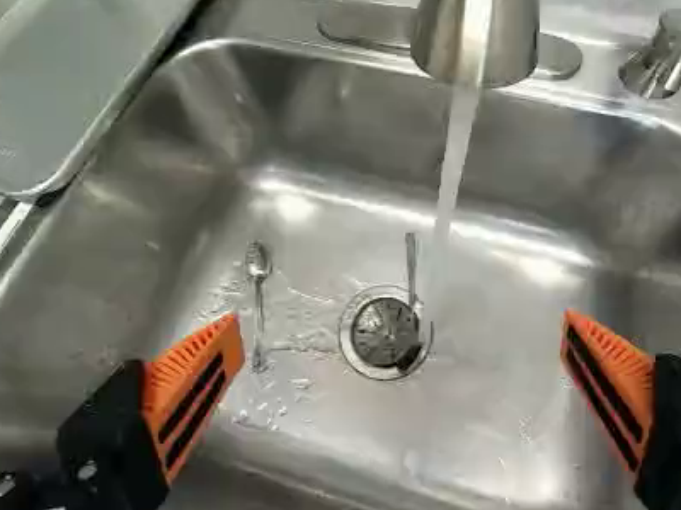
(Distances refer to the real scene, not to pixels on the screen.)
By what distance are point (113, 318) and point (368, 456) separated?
0.30m

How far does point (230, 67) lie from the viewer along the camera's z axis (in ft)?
1.40

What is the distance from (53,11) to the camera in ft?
1.50

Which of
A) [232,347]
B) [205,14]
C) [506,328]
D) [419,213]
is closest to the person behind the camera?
[232,347]

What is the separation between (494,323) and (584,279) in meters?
0.12

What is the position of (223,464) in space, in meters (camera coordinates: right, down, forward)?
(-0.117, 0.215, 0.450)

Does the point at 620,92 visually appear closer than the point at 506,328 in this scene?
Yes

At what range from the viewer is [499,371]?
45.6 cm

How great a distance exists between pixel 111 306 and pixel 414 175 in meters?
0.35

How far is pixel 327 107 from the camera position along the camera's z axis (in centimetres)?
43.9

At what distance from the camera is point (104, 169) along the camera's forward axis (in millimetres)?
382

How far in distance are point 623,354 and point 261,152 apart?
0.47 m

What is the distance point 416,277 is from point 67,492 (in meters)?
0.43

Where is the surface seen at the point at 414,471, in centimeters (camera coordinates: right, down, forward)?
(8.1, 23.2, 43.9)

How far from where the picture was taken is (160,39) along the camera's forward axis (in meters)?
0.38

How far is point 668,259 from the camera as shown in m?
0.35

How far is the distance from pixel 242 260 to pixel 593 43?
467 mm

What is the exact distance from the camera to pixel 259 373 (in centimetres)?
50.3

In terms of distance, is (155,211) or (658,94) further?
(155,211)

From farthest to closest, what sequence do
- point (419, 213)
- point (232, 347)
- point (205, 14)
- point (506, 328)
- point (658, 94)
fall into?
1. point (419, 213)
2. point (506, 328)
3. point (205, 14)
4. point (658, 94)
5. point (232, 347)

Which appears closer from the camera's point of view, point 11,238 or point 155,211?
point 11,238

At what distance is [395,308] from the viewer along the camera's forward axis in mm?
508

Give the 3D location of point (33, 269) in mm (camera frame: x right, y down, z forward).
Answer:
(-242, 10, 358)
